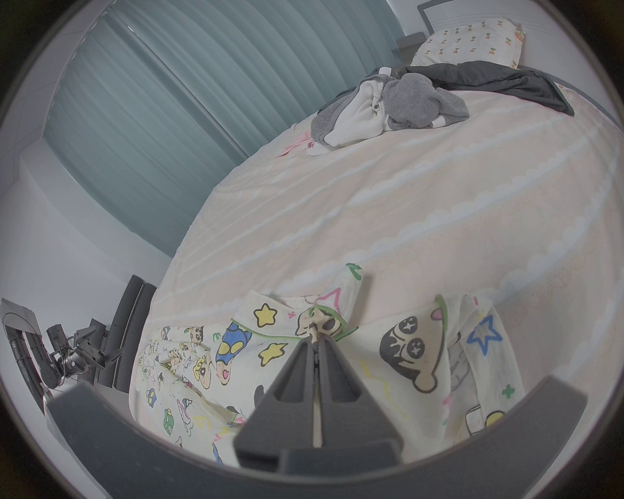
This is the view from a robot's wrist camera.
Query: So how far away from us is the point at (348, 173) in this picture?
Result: Around 245 mm.
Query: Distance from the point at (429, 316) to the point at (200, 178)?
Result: Around 1767 mm.
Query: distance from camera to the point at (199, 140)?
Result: Around 1063 mm.
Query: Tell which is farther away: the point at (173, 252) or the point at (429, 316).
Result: The point at (173, 252).
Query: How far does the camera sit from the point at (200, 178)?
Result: Around 1293 mm.
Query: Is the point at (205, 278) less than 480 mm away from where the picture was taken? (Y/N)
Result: Y.
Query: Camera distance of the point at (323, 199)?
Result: Around 241 mm.
